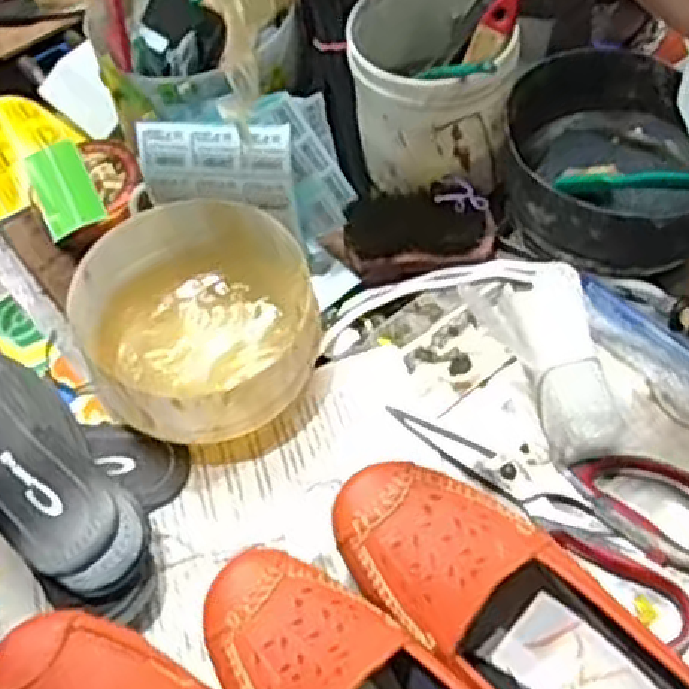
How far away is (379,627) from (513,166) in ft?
1.01

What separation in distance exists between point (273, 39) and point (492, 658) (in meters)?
0.42

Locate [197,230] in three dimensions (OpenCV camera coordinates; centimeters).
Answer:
(-9.9, -7.7, 67.3)

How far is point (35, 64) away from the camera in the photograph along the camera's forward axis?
0.89m

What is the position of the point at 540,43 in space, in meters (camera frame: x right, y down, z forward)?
(0.142, -0.217, 0.705)

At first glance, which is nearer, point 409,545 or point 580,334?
point 409,545

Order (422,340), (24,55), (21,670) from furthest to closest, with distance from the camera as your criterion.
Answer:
1. (24,55)
2. (422,340)
3. (21,670)

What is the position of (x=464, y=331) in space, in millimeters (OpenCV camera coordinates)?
(81, -9, 677)

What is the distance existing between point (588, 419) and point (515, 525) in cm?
9.0

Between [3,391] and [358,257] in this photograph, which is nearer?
[3,391]

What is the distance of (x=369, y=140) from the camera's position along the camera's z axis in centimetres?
72.8

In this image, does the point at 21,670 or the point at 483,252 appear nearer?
the point at 21,670

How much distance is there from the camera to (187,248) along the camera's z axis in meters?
0.68

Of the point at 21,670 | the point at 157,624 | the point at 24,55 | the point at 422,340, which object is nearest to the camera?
the point at 21,670

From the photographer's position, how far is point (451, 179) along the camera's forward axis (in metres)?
0.69

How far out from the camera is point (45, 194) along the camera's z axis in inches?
29.58

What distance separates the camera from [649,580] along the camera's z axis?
0.57 m

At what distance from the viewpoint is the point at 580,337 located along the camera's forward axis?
0.62 m

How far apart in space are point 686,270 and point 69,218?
0.45 metres

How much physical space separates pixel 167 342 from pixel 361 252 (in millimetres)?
147

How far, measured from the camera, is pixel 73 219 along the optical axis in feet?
2.40

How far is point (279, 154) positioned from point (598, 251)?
0.21m

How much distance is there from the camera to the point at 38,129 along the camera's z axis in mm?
802
